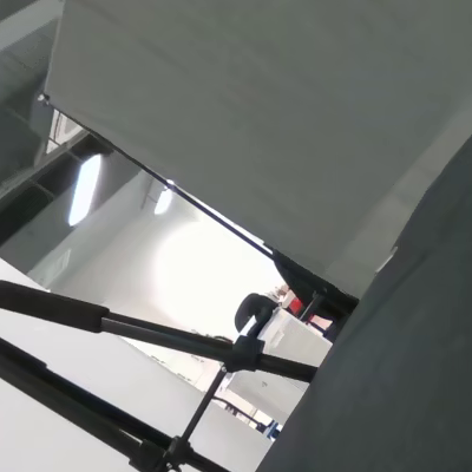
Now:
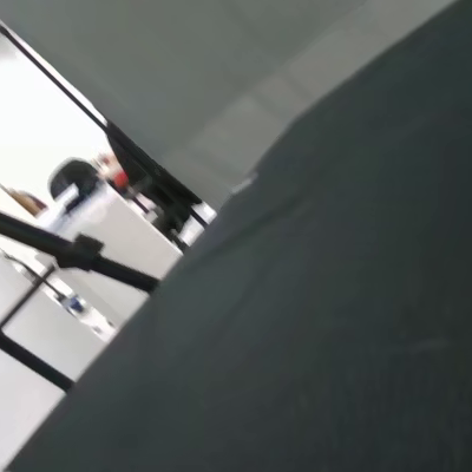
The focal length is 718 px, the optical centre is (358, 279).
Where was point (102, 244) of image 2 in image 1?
[264, 343]
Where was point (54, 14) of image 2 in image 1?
[212, 165]
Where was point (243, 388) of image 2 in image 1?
[384, 432]
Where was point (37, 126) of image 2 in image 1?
[221, 274]
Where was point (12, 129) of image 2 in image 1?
[200, 281]
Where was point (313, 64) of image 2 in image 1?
[447, 149]
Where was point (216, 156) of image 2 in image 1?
[373, 258]
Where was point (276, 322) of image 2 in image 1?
[412, 361]
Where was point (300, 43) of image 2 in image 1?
[430, 132]
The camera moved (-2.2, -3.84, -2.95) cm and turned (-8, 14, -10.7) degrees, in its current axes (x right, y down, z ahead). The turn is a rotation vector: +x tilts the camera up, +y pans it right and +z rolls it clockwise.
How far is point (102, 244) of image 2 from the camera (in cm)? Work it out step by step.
Same point in image 1: (264, 343)
Lens distortion: small
Without the rotation = (264, 343) rotated by (8, -14, 10.7) degrees = (75, 207)
Shift in y = 207 - 244 = -37 px
Pixels from centre = 207 - 279 = -72 px
Depth = (focal length · move down - pixels from centre · move ahead) / shift = (718 · (-3.84) - (-72) · (-2.95)) / (-37) = (-2757.12 - 212.4) / (-37) = -2969.52 / (-37) = 80.3 cm
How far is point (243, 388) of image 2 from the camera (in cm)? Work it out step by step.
Same point in image 1: (384, 432)
Lens distortion: small
Without the rotation = (384, 432) rotated by (8, -14, 10.7) degrees = (188, 318)
Shift in y = 318 - 388 = -70 px
Pixels from centre = 318 - 279 = 39 px
Depth = (focal length · move down - pixels from centre · move ahead) / shift = (718 · (-3.84) - 39 · (-2.95)) / (-70) = (-2757.12 - (-115.05)) / (-70) = -2642.07 / (-70) = 37.7 cm
